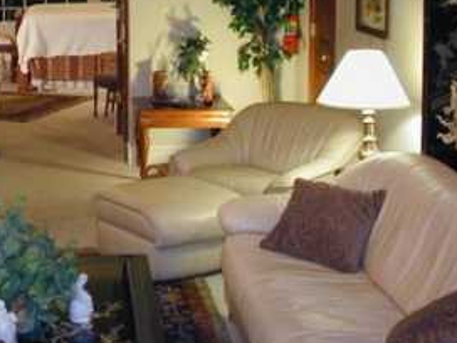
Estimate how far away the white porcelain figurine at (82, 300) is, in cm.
374.6
